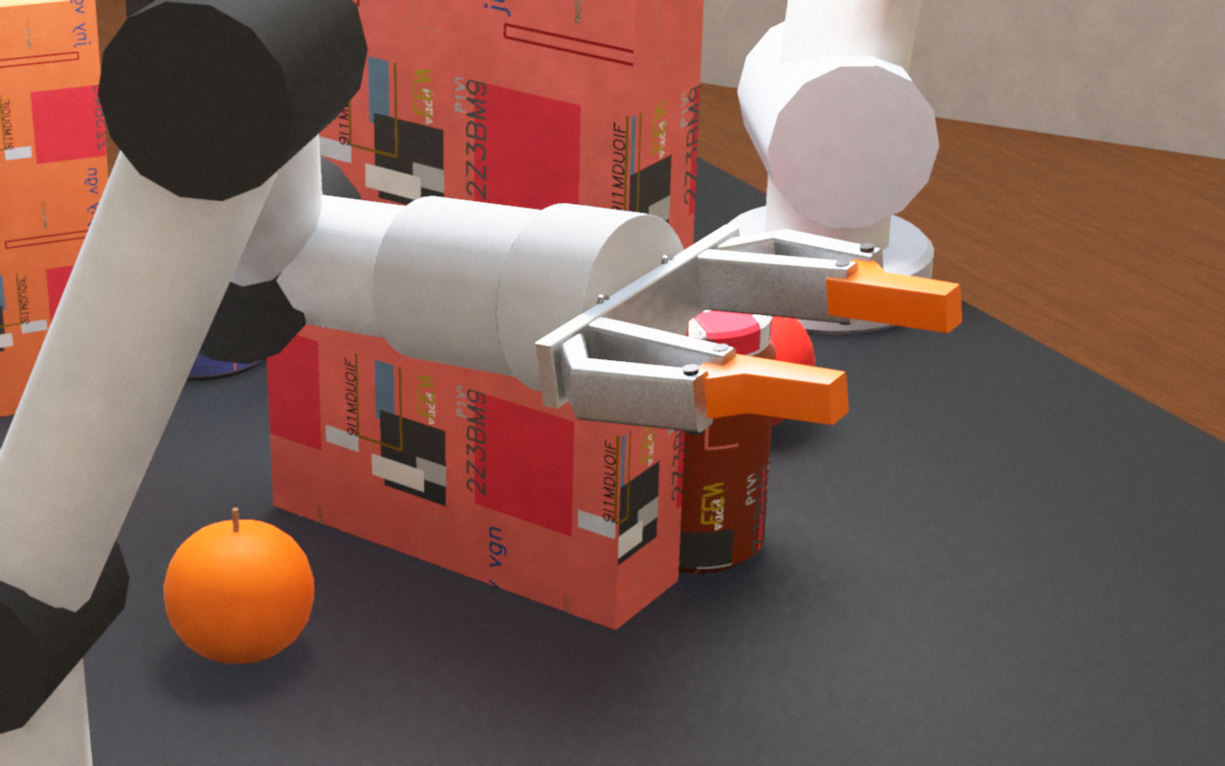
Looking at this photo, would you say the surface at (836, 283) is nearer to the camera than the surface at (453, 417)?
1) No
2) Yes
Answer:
2
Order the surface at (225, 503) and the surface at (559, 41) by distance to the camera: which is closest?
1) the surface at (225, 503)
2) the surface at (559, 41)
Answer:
2
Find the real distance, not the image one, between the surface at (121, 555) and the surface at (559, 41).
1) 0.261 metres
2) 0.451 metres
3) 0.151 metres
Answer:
1
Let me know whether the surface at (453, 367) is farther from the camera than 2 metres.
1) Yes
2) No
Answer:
2
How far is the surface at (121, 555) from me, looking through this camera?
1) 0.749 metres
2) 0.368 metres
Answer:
1
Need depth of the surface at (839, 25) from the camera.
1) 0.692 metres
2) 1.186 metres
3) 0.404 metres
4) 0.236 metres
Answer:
2
